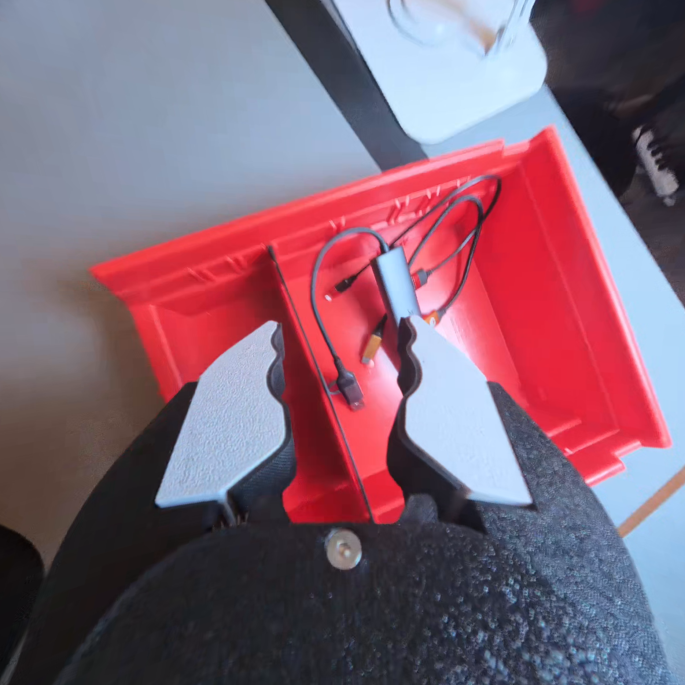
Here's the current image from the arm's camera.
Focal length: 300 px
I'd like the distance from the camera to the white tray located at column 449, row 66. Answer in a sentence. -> The white tray located at column 449, row 66 is at a depth of 28 cm.
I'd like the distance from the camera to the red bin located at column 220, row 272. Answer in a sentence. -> The red bin located at column 220, row 272 is at a depth of 20 cm.
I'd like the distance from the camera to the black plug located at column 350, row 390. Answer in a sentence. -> The black plug located at column 350, row 390 is at a depth of 24 cm.
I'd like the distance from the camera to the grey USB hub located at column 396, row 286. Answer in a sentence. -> The grey USB hub located at column 396, row 286 is at a depth of 22 cm.
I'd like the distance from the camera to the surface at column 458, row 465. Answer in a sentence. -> The surface at column 458, row 465 is at a depth of 7 cm.
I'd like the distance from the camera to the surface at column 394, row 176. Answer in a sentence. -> The surface at column 394, row 176 is at a depth of 17 cm.
